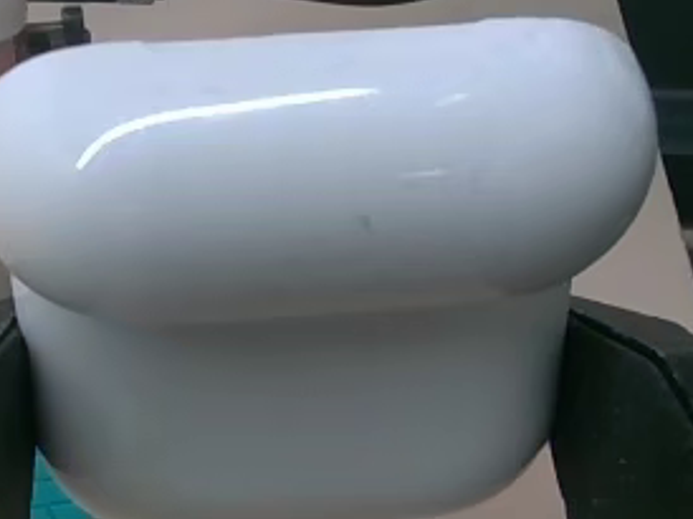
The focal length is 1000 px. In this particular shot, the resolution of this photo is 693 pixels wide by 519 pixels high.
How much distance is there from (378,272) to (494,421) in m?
0.024

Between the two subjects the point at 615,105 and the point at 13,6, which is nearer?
the point at 615,105

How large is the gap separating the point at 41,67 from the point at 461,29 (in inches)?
1.25

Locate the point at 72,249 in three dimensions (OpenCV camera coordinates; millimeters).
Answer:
(-20, -1, 70)

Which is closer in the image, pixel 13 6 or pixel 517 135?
pixel 517 135

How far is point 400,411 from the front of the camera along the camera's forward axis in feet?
0.294

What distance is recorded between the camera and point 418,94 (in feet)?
0.236

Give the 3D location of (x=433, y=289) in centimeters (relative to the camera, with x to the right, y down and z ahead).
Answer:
(0.6, 0.2, 7.7)

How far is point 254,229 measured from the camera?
0.233 ft

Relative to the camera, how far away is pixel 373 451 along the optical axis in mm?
91

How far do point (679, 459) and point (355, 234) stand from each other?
1.11 inches

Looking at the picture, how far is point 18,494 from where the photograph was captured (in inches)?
3.26

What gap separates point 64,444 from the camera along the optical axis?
0.088 m

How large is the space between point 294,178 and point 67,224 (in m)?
0.016

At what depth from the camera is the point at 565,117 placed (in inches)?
2.87

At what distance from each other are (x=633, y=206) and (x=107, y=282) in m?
0.039

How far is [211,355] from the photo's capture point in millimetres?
83

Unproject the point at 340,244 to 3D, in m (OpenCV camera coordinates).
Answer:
(-0.001, -0.001, 0.072)

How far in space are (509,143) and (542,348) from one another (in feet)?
0.079

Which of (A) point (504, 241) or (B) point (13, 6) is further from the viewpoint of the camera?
(B) point (13, 6)

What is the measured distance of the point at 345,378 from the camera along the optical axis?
0.087 meters
